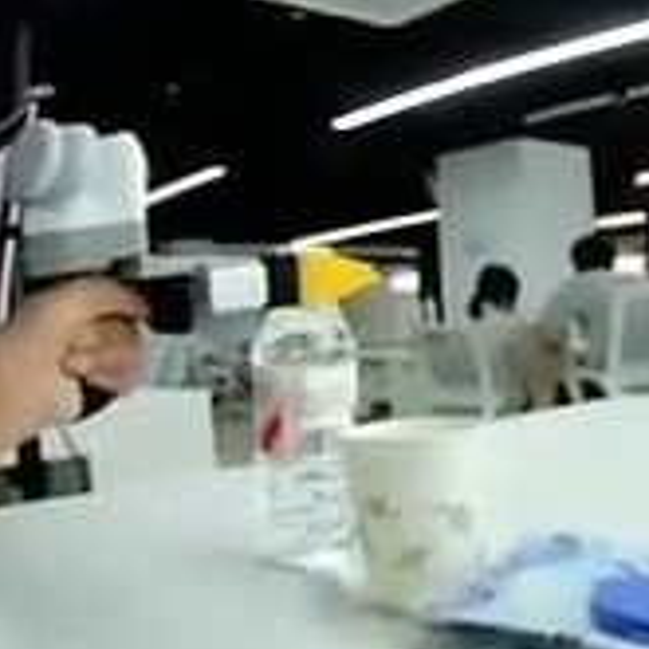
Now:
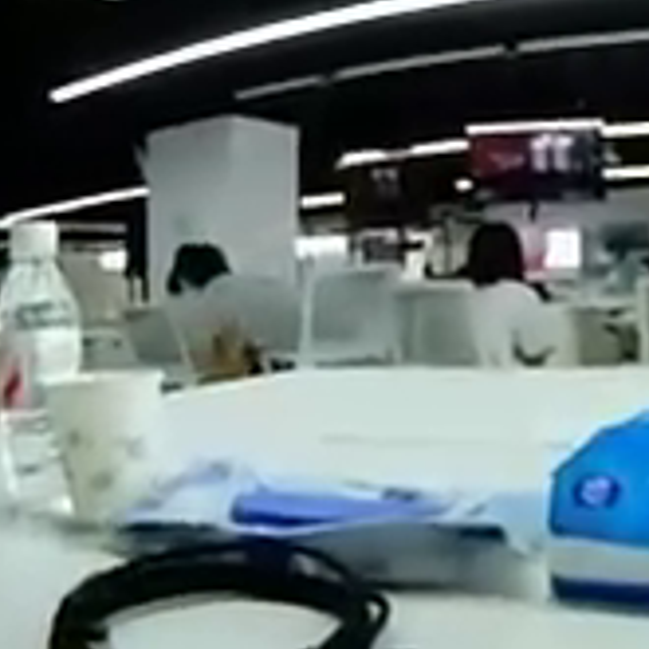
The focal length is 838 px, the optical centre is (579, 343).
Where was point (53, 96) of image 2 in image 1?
[335, 125]
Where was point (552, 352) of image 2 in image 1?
out of view
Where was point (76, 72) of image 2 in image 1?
[357, 101]
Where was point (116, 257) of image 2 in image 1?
[408, 280]
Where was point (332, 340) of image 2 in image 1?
[640, 363]
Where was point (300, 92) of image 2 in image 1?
[590, 113]
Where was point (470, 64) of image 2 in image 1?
out of view
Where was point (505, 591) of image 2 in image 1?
out of view
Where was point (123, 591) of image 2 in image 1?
out of view
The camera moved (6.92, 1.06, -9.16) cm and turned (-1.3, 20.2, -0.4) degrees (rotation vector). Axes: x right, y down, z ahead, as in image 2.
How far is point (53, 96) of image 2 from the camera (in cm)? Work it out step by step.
Same point in image 1: (335, 125)
Lens distortion: too large to triangulate
Estimated depth ≈ 459.6 cm
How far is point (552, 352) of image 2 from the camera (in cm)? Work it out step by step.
Same point in image 1: out of view, so can't triangulate
Estimated depth ≈ 340.6 cm
